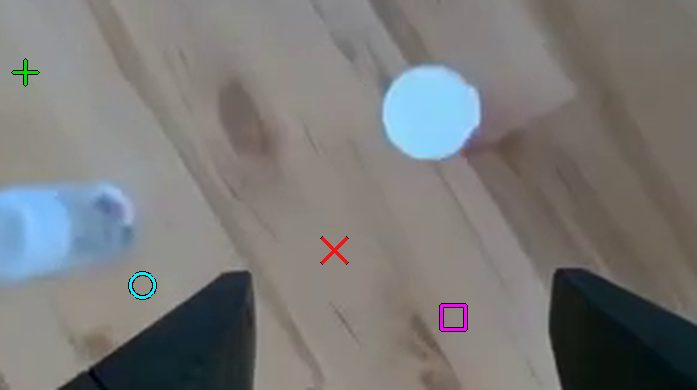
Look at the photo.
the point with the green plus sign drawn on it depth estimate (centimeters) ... 32
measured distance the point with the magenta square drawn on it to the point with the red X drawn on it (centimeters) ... 5
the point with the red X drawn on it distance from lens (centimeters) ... 29
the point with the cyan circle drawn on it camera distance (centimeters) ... 32
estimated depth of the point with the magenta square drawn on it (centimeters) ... 28
